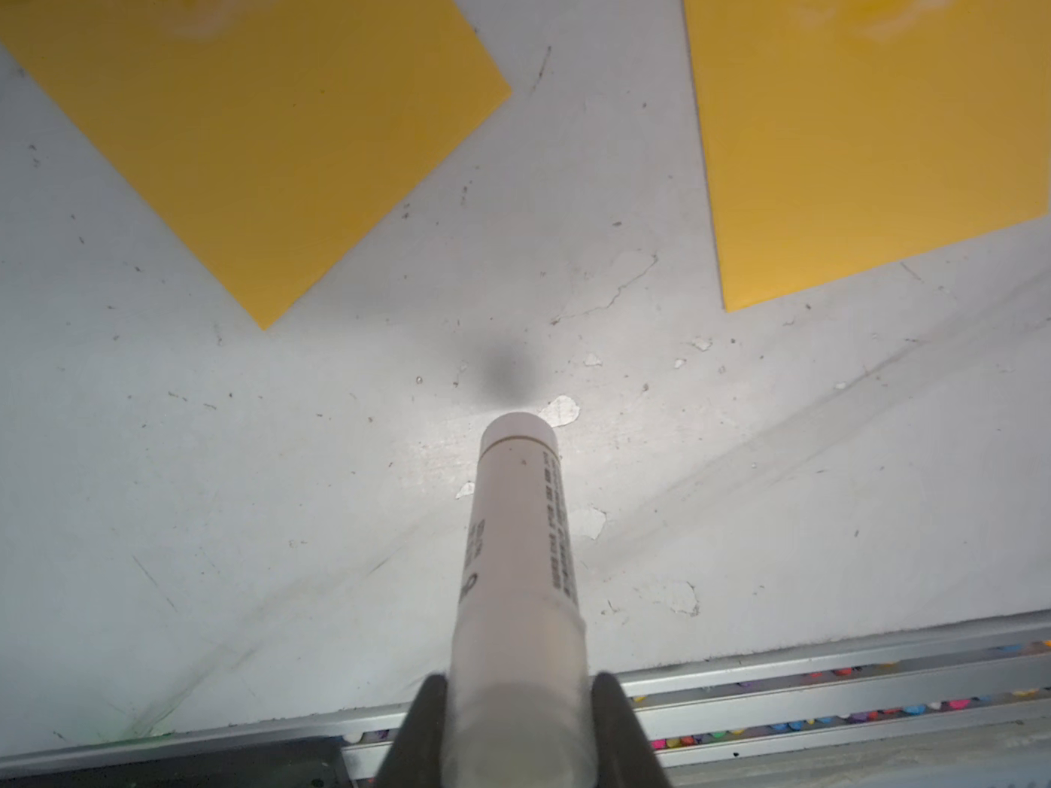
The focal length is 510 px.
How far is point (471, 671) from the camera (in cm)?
8.3
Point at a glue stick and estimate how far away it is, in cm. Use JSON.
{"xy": [517, 763], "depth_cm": 7.6}
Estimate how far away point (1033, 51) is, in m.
0.156
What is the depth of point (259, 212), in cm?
16.4
